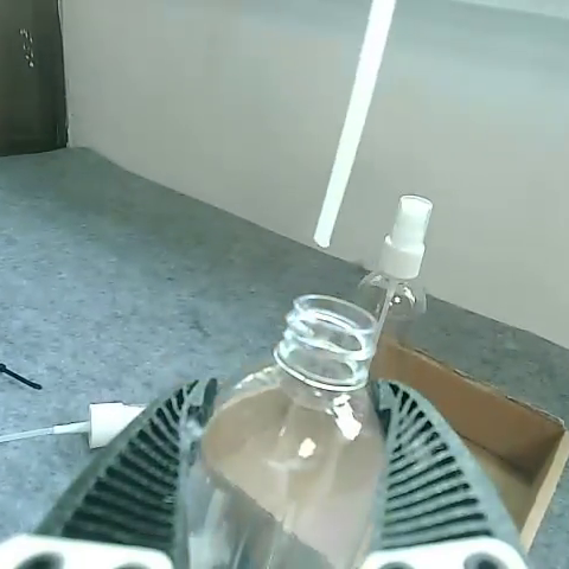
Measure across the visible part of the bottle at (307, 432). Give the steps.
True size ≈ 3.6 cm
Edges: (204, 432), (381, 432)
Size in pixels = 381 − 204 = 177 px
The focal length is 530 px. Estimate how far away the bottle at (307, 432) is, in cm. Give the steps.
Distance = focal length × true size ÷ size in pixels = 530 × 3.6 ÷ 177 = 10.8 cm
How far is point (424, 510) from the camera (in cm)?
8.4
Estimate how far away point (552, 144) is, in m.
0.40
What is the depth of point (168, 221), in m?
0.56
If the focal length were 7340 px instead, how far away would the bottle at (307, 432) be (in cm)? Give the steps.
Distance = focal length × true size ÷ size in pixels = 7340 × 3.6 ÷ 177 = 149.3 cm
